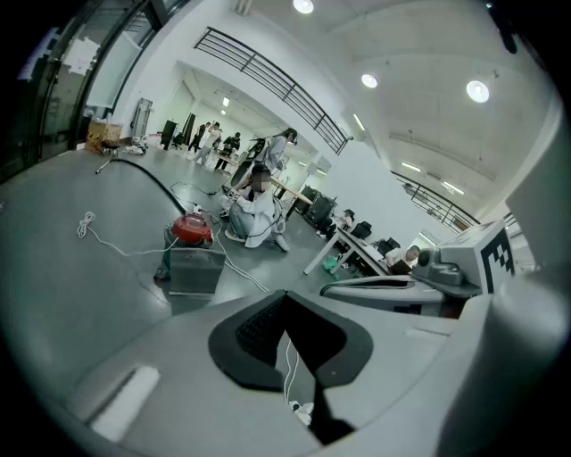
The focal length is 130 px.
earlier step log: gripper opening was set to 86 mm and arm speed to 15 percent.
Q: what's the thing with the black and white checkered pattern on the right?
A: it's a white boxy object with a black and white marker pattern on its side.
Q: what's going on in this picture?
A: a fisheye view past a dark gripper shows a big white indoor space with a grey floor, people around tables and a person down low near some cables and equipment.
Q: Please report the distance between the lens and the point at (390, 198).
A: 11.4 ft
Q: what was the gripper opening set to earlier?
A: the gripper opening was set to 86 mm.
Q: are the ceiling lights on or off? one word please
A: on
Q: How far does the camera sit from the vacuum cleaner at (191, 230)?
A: 2.1 ft
